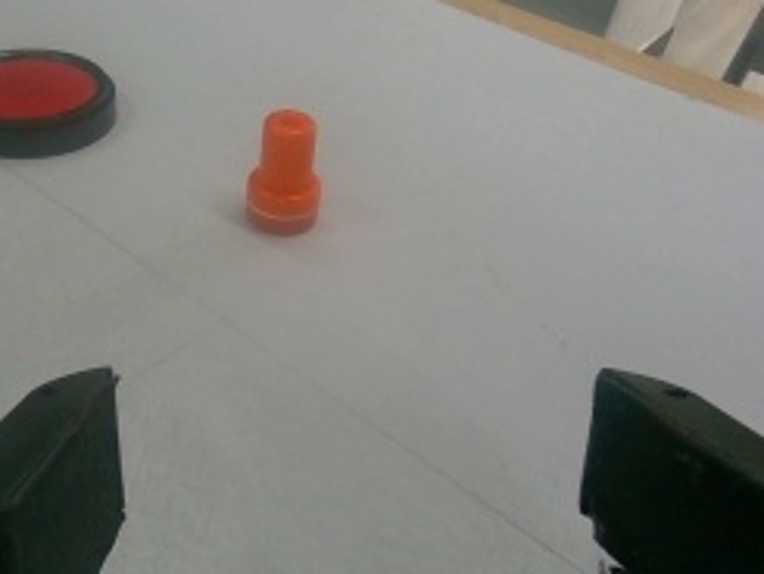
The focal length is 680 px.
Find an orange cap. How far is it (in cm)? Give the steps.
Location: (282, 182)
Endpoints: (283, 110), (283, 232)
Size in pixels = 232 - 110 = 122 px
True size ≈ 4.0 cm
Distance from the camera = focal length · true size / size in pixels = 680 · 4.0 / 122 = 22.3 cm
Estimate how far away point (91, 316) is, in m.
0.206
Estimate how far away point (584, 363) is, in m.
0.212
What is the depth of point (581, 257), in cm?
25.0
